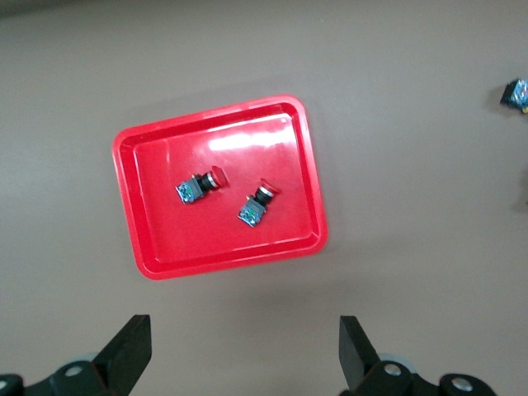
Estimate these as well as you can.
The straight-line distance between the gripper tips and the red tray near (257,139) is 0.418 m.
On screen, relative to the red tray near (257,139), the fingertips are lower.
